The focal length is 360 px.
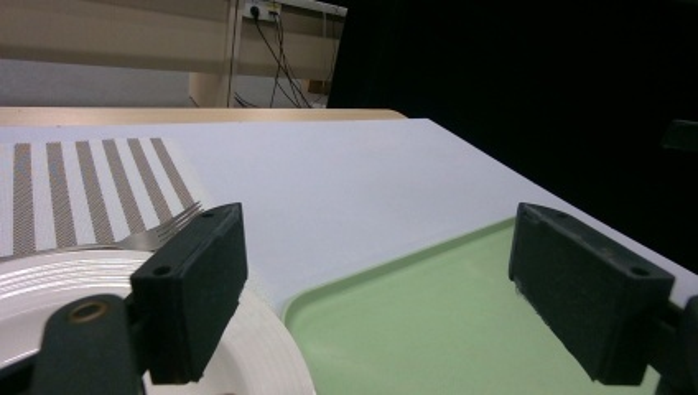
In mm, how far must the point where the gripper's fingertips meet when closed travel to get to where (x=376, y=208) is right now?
290

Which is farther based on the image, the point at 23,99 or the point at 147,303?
the point at 23,99

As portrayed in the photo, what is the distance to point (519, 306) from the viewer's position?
319mm

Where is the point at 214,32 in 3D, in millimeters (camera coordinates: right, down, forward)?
(-540, -667, 1430)

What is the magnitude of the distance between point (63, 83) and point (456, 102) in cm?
144.2

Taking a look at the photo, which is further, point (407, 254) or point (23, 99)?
point (23, 99)

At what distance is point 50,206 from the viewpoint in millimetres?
281

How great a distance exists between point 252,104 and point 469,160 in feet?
5.490

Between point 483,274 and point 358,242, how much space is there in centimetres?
12.5

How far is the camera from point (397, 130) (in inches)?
25.14

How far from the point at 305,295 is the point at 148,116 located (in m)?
0.363

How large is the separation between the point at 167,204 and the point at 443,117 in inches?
41.86

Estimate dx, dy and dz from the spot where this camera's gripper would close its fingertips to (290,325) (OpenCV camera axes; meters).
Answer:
(-0.049, 0.079, 0.128)

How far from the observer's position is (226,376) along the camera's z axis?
0.612 ft

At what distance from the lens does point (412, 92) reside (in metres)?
1.307

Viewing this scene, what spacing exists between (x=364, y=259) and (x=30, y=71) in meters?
1.537

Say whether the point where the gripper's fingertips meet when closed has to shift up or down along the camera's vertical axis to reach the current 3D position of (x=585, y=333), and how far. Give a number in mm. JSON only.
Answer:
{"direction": "down", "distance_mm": 19}

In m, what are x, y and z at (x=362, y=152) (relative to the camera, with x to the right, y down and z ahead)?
(0.020, -0.067, 0.523)

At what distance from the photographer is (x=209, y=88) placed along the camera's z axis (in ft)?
5.606

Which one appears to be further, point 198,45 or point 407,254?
point 198,45

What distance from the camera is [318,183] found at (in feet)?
1.366

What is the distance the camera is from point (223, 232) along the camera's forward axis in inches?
3.11

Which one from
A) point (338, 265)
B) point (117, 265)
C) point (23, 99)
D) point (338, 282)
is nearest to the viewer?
point (117, 265)

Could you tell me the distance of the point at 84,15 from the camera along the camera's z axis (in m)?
1.134

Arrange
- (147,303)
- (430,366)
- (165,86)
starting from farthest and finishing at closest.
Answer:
(165,86) → (430,366) → (147,303)

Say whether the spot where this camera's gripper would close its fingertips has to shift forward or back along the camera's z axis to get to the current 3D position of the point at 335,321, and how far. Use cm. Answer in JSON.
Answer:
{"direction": "forward", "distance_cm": 14.2}

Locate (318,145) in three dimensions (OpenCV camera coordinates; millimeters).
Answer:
(-43, -73, 500)
